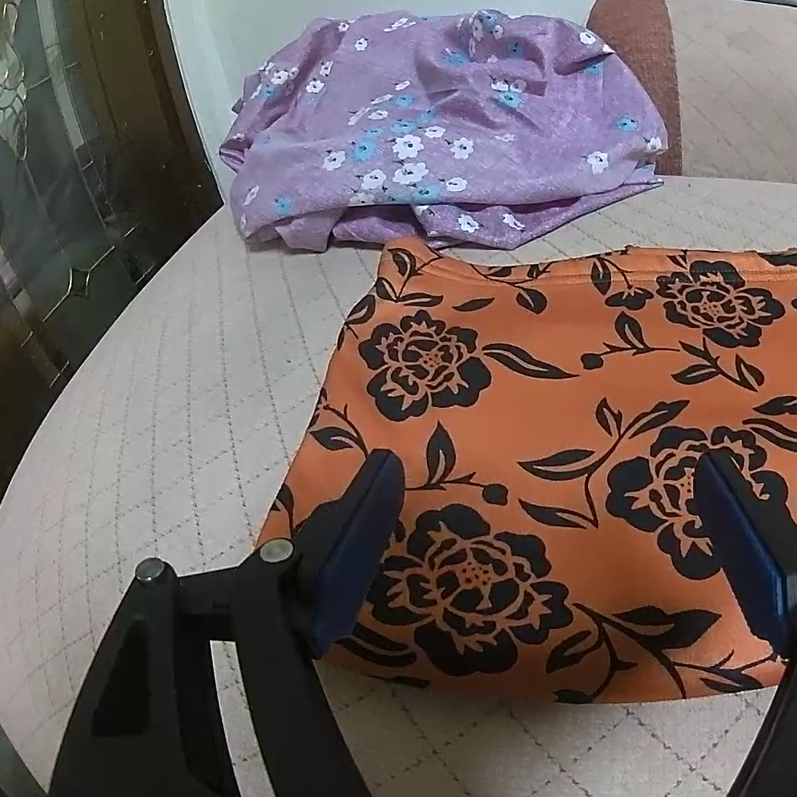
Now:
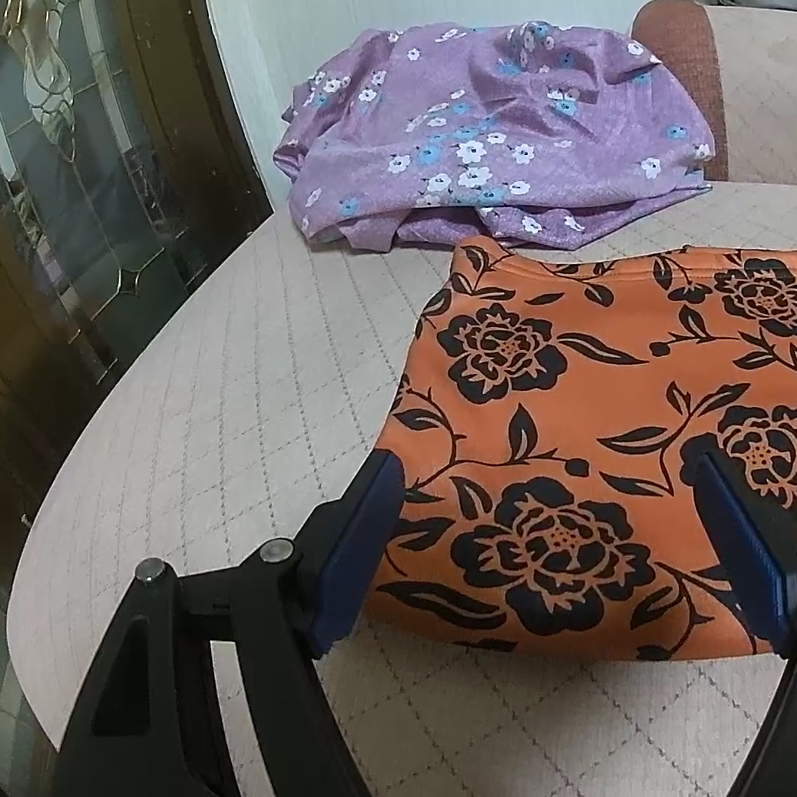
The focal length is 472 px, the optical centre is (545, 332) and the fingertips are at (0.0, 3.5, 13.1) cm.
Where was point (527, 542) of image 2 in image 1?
[437, 577]
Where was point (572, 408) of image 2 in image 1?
[494, 427]
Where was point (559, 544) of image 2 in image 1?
[470, 581]
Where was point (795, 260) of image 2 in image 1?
[746, 262]
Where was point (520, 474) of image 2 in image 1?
[435, 500]
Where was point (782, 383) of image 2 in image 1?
[725, 400]
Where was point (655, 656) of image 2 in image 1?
[575, 699]
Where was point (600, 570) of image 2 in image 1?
[512, 610]
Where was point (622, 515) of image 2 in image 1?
[540, 549]
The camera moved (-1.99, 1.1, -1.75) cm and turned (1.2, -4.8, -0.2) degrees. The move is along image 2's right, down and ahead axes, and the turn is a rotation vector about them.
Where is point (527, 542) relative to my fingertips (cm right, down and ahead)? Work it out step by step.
Match in image 1: (437, 577)
Lens distortion: too large to triangulate
Depth by eye ≈ 17.2 cm
Right of the camera ≈ -0.7 cm
Down from the camera ≈ 8.2 cm
From the fingertips = (right, down, depth) - fingertips = (-0.7, 8.2, 17.2) - (0.0, 3.5, 13.1) = (-0.7, 4.7, 4.1) cm
Is that point where the fingertips would close? no
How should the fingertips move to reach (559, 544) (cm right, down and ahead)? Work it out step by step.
Match in image 1: (470, 581)
Lens distortion: too large to triangulate
Depth by eye ≈ 17.0 cm
Right of the camera ≈ 0.5 cm
Down from the camera ≈ 8.2 cm
From the fingertips = (right, down, depth) - fingertips = (0.5, 8.2, 17.0) - (0.0, 3.5, 13.1) = (0.5, 4.7, 3.9) cm
Is that point where the fingertips would close? no
